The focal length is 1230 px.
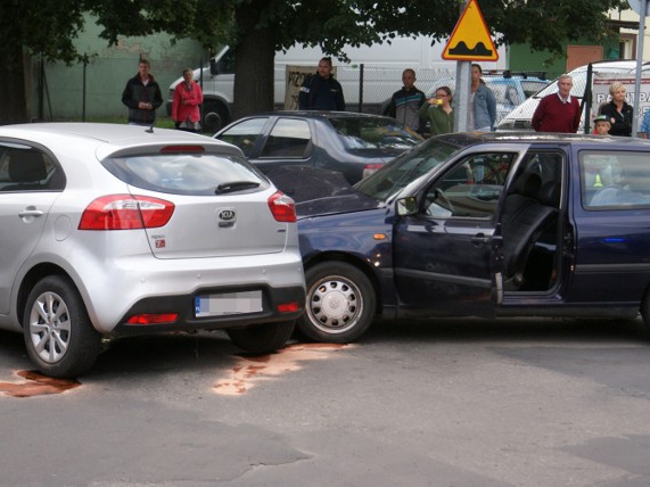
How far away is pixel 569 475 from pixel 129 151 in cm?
352

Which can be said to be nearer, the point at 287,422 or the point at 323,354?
the point at 287,422

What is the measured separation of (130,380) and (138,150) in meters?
1.48

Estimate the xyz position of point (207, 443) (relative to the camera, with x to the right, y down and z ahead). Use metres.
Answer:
(-0.61, 1.05, 6.46)

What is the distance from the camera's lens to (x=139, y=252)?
7.49 meters

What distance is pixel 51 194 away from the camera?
794 cm

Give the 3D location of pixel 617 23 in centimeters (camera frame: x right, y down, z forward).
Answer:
(817, -615, 3441)

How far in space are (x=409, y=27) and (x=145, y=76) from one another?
169 inches

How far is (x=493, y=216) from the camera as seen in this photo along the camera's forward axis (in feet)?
30.1

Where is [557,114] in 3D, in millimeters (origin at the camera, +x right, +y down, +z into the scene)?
(2952, -1642, 15670)

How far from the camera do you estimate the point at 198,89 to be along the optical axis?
21.2m

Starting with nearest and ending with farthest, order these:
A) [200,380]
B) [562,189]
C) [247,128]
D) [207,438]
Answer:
[207,438], [200,380], [562,189], [247,128]

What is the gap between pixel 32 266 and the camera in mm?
7932

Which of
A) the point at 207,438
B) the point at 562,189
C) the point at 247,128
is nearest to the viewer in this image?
the point at 207,438

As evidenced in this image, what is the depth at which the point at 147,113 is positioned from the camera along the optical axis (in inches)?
789

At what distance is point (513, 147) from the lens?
30.9ft

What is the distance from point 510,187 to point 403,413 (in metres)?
2.83

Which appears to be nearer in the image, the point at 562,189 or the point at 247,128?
the point at 562,189

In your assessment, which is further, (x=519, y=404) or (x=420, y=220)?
(x=420, y=220)

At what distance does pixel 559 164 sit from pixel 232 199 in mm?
2887

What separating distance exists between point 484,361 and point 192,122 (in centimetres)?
1311

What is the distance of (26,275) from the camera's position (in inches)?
316

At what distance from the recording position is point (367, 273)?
30.3 ft
